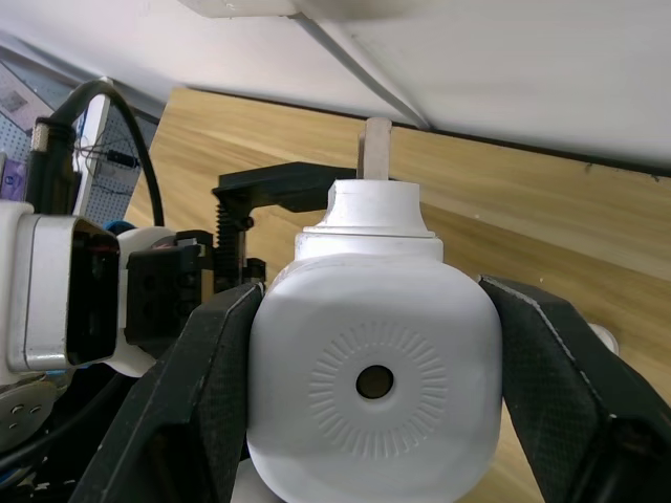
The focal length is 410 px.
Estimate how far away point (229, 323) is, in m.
0.078
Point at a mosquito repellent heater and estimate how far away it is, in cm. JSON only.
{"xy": [371, 387], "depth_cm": 8.7}
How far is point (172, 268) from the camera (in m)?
0.150
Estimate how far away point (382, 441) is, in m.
0.086
